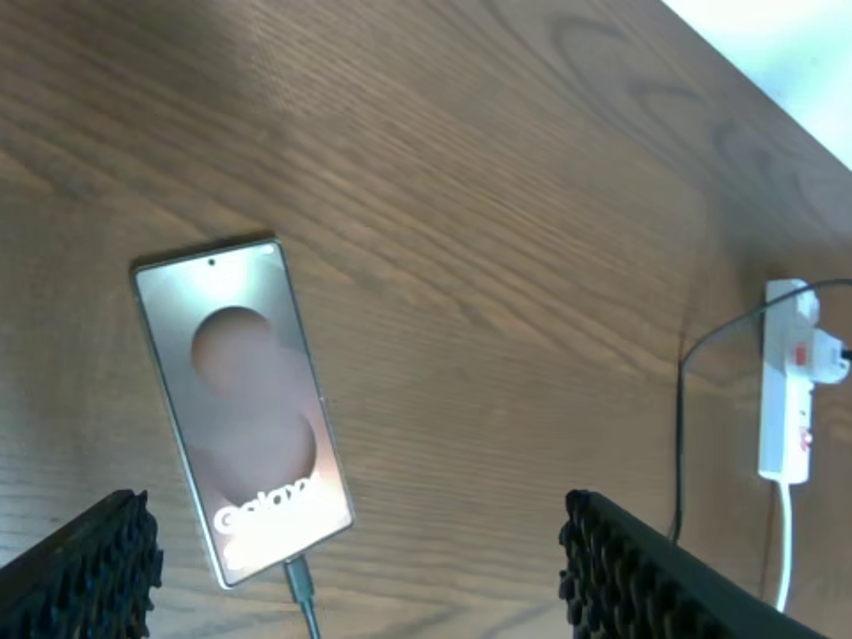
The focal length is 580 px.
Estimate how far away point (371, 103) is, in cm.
35.2
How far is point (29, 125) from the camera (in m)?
0.25
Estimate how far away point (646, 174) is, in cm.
50.3
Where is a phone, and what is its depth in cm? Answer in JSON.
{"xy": [217, 304], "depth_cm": 28.4}
